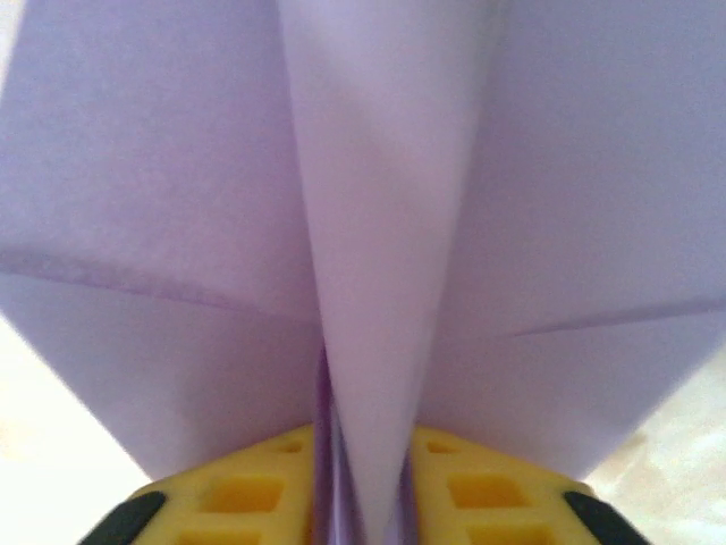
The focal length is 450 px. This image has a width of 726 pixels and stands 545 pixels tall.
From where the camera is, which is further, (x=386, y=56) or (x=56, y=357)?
(x=56, y=357)

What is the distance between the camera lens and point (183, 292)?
0.282 feet

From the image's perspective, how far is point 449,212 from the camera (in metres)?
0.078

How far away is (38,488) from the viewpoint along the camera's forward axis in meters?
0.104

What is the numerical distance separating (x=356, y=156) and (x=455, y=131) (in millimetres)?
17

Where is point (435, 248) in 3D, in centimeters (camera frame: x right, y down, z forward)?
(1.3, -0.5, 8.0)

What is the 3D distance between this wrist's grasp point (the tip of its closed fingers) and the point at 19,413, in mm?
77

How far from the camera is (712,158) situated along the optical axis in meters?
0.072

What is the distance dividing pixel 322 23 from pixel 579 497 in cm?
8.0

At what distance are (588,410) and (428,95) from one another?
0.067m

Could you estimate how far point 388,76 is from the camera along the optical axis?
0.071 m

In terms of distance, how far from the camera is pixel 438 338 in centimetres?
8.5

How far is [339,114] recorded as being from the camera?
7.3 cm

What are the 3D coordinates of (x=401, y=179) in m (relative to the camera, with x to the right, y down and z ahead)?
(0.006, -0.017, 0.077)

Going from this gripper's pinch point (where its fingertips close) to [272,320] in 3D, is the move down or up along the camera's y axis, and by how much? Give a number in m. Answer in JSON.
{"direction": "up", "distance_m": 0.027}

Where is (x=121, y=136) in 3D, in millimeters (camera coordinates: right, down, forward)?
(-42, -24, 77)

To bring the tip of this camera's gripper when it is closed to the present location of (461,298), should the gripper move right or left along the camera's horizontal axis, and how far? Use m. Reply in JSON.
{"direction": "right", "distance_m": 0.017}

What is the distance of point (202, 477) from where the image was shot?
69 mm

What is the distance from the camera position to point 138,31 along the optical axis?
0.234 ft

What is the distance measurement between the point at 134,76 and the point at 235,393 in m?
0.061

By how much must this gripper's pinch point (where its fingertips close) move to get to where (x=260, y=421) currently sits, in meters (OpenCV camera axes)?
(-0.022, -0.005, 0.000)

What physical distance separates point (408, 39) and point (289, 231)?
0.122 ft

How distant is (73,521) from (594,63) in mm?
146
